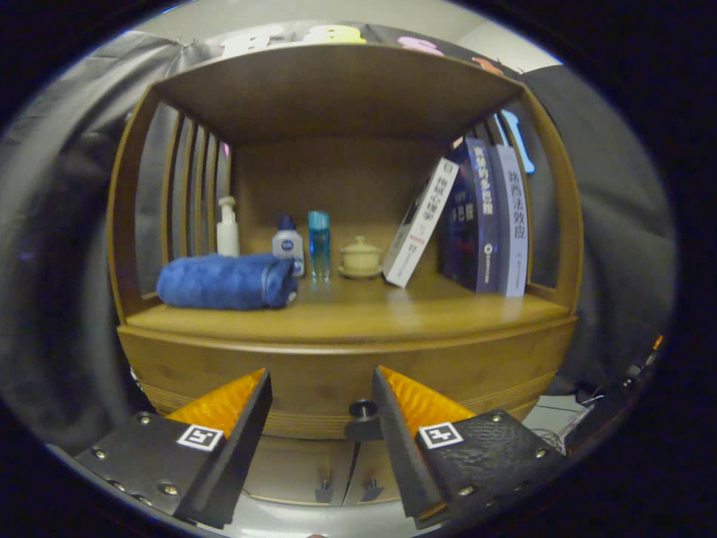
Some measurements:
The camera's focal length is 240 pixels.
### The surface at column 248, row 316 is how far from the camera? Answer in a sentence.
Measured from the camera, the surface at column 248, row 316 is 23.7cm away.

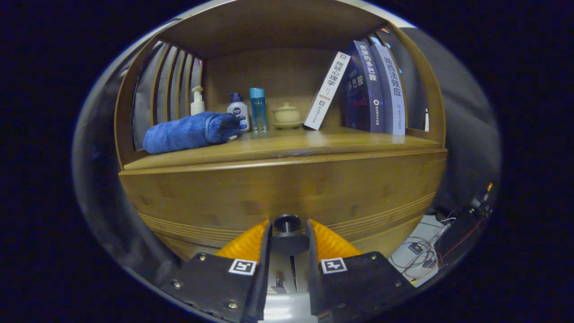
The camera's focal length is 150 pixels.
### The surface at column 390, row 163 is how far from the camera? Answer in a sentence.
Measured from the camera, the surface at column 390, row 163 is 14.0cm away.

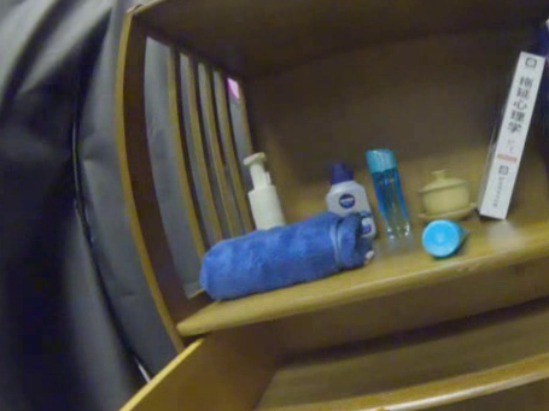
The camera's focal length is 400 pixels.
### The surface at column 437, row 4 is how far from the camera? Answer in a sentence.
Measured from the camera, the surface at column 437, row 4 is 48.0cm away.

